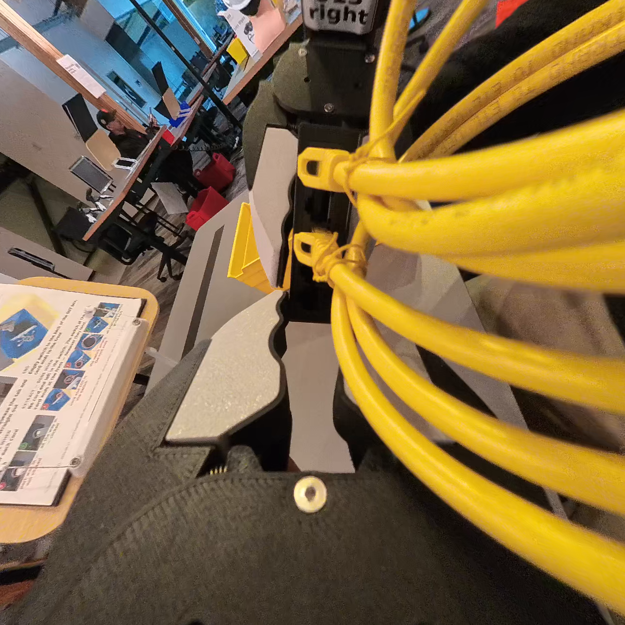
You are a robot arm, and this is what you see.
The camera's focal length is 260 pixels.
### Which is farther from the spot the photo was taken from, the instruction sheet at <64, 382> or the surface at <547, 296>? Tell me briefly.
The instruction sheet at <64, 382>.

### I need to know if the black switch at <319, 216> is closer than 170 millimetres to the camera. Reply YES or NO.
YES.

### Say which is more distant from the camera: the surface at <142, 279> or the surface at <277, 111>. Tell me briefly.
Looks like the surface at <142, 279>.

